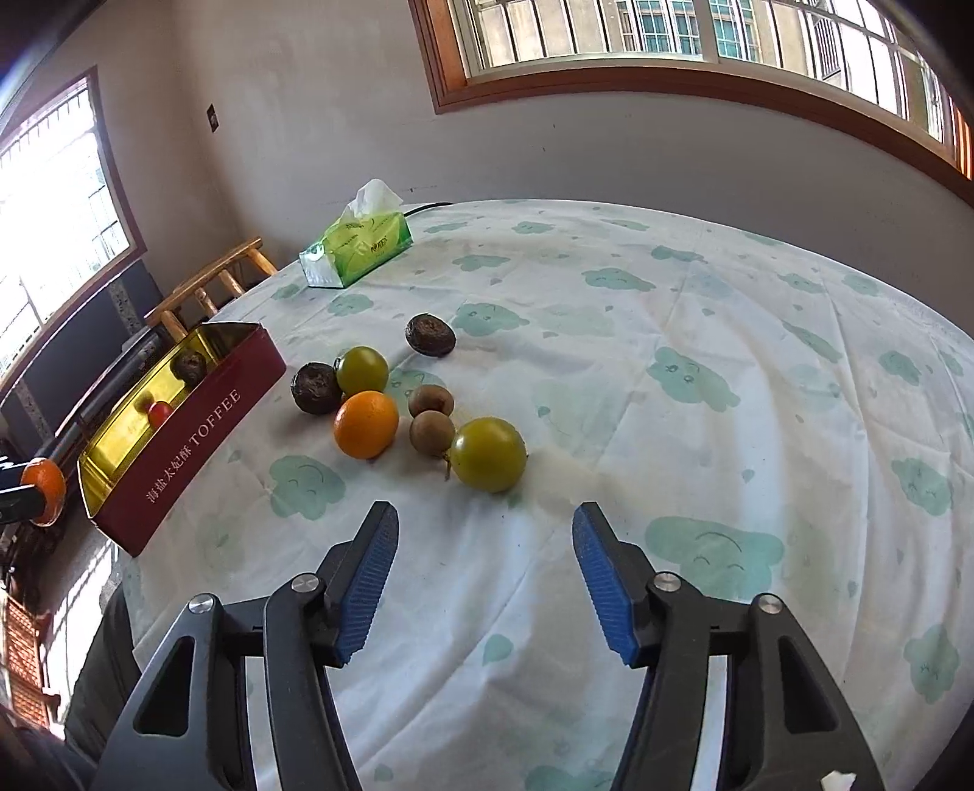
- Holding which one near the lens would let the robot see less of the scene, the green tissue pack or the green tomato at pixel (488, 454)?
- the green tissue pack
- Which would less easily pass through a narrow gap, the fruit group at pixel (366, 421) or the green tissue pack?
- the green tissue pack
